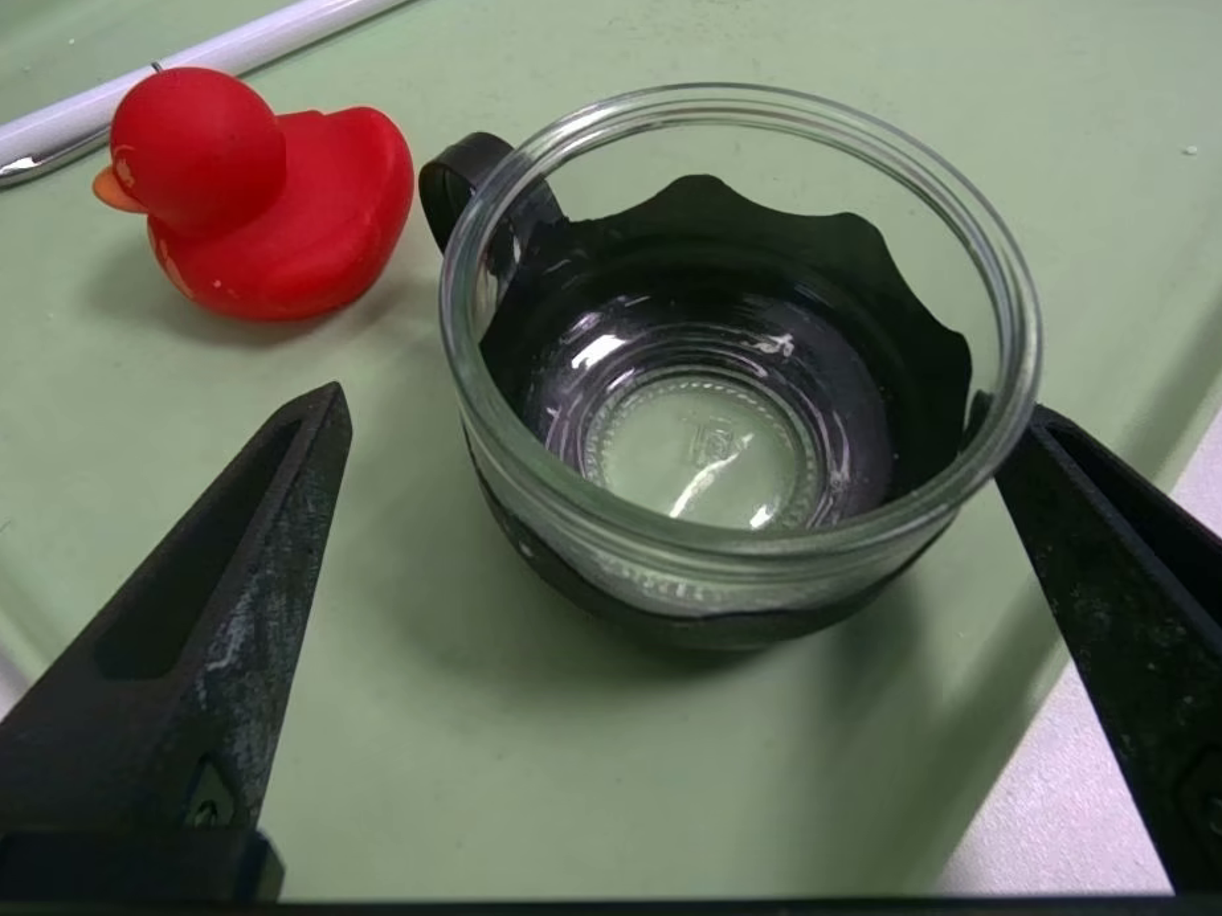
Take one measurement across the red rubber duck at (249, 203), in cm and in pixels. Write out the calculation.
Physical size ~ 3.6 cm
Edges: (223, 312), (271, 112)
Apparent size = sqrt((271 - 223)**2 + (312 - 112)**2) = 206 px
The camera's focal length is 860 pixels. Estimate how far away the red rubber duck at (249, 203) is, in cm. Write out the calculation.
Distance = focal length * physical size / apparent size = 860 * 3.6 / 206 = 15.0 cm
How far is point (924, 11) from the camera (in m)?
0.22
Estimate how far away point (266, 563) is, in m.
0.09
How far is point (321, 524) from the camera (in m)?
0.11
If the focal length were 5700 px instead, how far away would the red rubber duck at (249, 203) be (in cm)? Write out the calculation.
Distance = focal length * physical size / apparent size = 5700 * 3.6 / 206 = 99.6 cm
